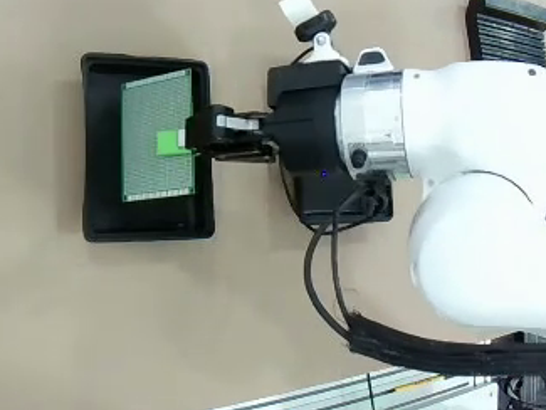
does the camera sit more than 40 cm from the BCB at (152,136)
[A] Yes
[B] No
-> A
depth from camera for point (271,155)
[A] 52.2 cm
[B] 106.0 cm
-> A
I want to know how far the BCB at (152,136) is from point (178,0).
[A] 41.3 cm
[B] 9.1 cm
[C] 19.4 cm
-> C
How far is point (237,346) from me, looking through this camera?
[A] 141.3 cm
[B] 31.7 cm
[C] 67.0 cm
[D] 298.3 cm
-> C
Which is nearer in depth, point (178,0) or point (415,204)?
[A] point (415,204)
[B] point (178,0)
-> B
